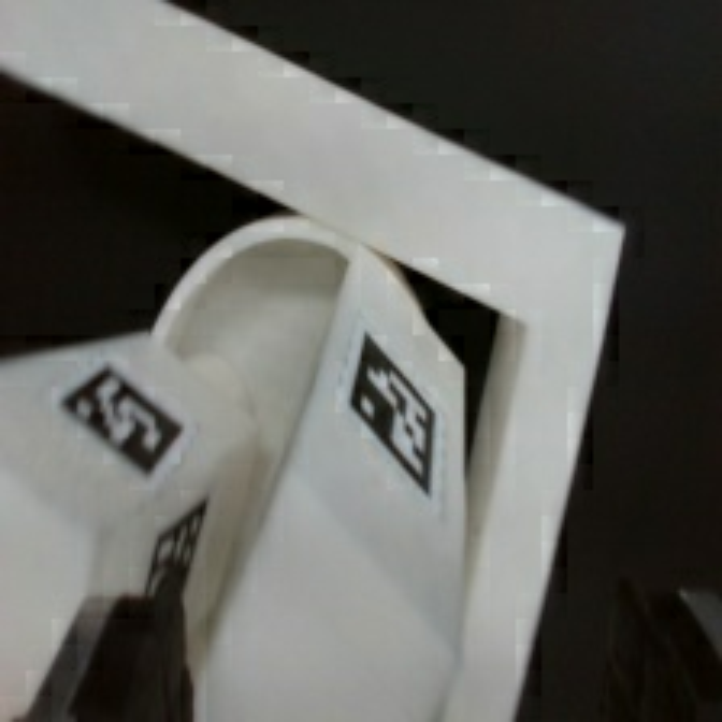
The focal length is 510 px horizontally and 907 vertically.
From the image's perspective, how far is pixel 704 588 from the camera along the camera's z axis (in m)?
0.174

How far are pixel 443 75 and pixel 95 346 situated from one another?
10.4 centimetres

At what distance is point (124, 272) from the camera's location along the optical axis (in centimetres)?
16.5

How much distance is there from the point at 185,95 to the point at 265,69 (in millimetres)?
21

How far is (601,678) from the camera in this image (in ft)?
0.589

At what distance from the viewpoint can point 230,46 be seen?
12.6 centimetres

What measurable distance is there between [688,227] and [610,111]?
33mm

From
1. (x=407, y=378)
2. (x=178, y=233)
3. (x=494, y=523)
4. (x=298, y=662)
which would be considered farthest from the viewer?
(x=178, y=233)

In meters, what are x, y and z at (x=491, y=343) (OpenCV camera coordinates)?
(0.040, -0.002, 0.162)

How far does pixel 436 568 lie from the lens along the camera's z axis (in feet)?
0.296

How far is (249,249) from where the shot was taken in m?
0.137

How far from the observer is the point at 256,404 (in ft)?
0.525

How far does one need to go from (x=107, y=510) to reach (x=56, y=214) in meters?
0.100

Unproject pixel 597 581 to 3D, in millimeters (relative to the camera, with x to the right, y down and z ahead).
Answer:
(79, 44, 175)

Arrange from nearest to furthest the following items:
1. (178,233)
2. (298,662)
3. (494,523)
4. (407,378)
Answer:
(298,662) → (407,378) → (494,523) → (178,233)

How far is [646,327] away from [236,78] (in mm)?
131

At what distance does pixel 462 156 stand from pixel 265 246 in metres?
0.053

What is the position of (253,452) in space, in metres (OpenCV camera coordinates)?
(-0.032, 0.015, 0.143)

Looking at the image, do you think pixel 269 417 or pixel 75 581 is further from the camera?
pixel 269 417

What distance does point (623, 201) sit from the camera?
0.158 m

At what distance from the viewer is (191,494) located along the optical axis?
11.3 centimetres

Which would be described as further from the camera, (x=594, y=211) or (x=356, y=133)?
(x=594, y=211)

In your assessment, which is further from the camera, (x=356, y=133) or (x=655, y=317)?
(x=655, y=317)
